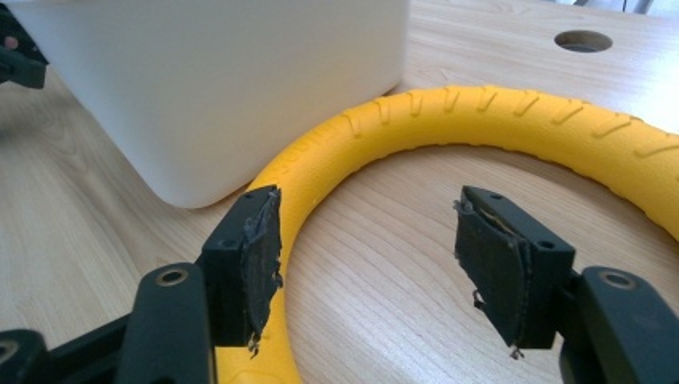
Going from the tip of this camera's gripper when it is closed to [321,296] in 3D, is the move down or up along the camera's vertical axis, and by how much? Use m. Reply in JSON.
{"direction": "down", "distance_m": 0.051}

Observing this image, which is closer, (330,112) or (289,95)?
(289,95)

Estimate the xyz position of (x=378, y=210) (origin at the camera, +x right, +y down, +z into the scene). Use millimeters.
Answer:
(27, 12, 234)

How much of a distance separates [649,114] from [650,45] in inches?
4.60

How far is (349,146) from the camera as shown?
239 mm

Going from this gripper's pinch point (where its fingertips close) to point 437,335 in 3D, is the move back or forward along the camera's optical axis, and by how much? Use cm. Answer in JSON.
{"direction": "forward", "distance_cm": 6.4}

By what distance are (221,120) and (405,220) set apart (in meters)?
0.132

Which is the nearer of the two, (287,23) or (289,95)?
(287,23)

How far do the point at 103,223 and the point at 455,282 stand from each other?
0.249m

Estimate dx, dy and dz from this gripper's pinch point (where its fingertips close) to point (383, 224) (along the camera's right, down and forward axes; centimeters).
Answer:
(2.0, 1.2, 11.3)

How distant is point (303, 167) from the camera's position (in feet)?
0.733

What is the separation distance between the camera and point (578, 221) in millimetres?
209

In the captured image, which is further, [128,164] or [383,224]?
[128,164]

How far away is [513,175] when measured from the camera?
0.240m

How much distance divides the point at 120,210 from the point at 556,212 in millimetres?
305

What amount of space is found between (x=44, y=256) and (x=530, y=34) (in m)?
0.480

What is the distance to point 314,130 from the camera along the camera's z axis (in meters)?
0.246

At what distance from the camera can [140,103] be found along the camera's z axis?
0.594 ft

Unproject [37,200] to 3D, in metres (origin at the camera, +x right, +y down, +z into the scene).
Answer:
(-0.246, 0.006, 0.282)

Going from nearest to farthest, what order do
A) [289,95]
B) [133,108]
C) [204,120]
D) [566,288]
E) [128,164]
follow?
[566,288] → [133,108] → [204,120] → [289,95] → [128,164]

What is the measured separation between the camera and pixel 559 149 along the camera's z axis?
8.93 inches

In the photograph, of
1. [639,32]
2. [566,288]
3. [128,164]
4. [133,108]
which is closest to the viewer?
[566,288]

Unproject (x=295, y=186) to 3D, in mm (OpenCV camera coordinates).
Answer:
(-26, -4, 216)

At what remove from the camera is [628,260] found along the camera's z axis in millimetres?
190

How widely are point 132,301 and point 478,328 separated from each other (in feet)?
0.650

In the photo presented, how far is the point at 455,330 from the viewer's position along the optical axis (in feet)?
0.580

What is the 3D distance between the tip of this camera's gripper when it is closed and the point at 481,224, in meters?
0.037
